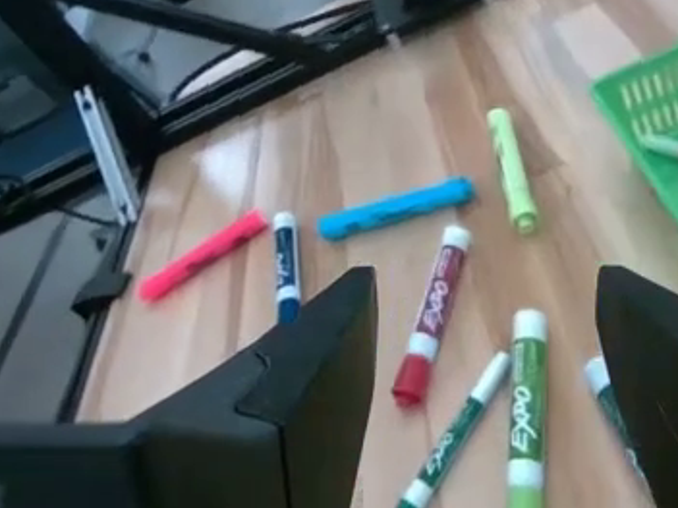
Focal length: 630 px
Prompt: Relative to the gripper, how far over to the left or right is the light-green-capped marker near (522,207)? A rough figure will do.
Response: 2 inches right

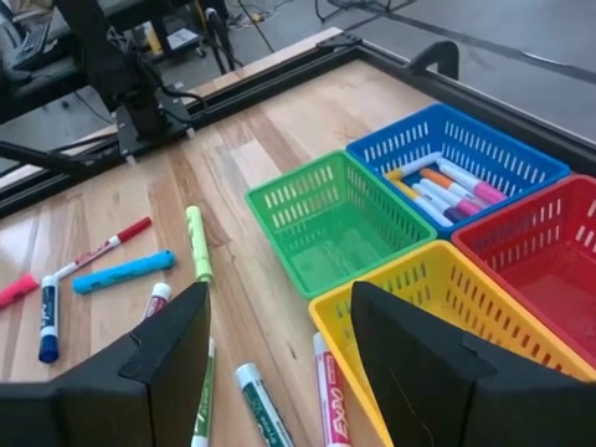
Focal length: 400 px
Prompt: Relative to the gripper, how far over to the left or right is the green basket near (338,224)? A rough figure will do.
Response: 3 inches right

